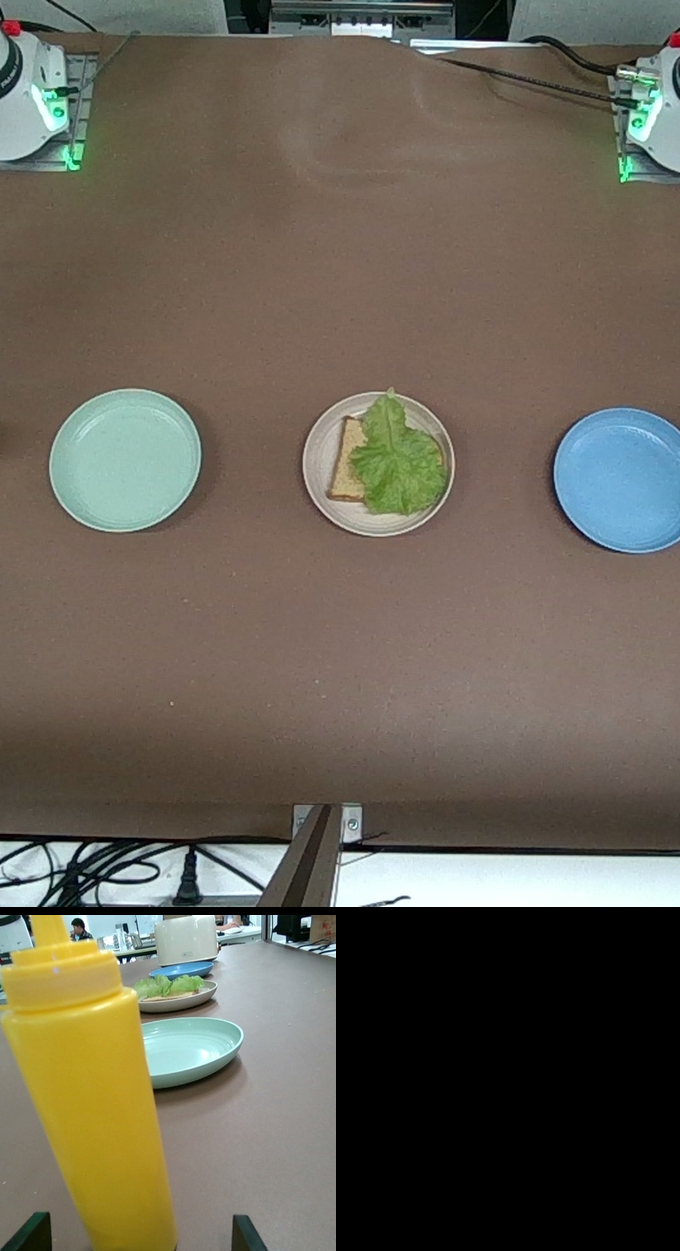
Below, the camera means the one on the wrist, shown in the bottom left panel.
- How far does the upright yellow squeeze bottle at (95, 1107) lie from the point of view of this shot? Measure in inches. Leave out the unit.
= 3.9
- Side offset from my fingertips to the upright yellow squeeze bottle at (95, 1107)? Measure in inches.
= 0.5 to the left
